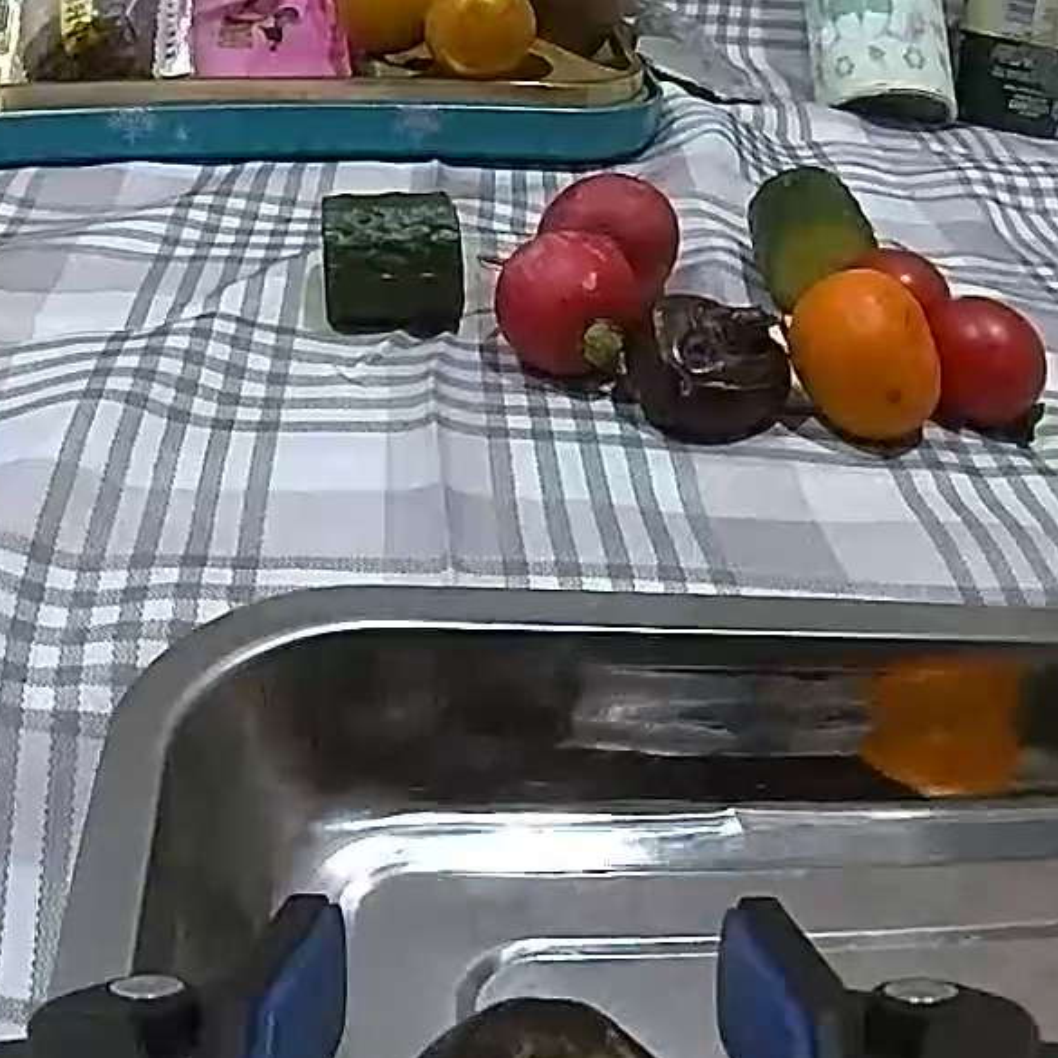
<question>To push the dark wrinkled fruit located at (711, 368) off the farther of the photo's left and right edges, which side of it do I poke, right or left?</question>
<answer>Right</answer>
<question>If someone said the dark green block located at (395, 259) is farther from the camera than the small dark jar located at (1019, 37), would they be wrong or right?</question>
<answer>Wrong</answer>
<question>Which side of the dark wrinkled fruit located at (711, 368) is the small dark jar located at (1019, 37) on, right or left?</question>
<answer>Right</answer>
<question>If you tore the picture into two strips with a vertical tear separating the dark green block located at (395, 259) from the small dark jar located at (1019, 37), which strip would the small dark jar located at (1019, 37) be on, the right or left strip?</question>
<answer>Right</answer>
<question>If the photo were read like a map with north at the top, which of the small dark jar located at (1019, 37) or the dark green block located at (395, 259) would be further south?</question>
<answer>The dark green block</answer>
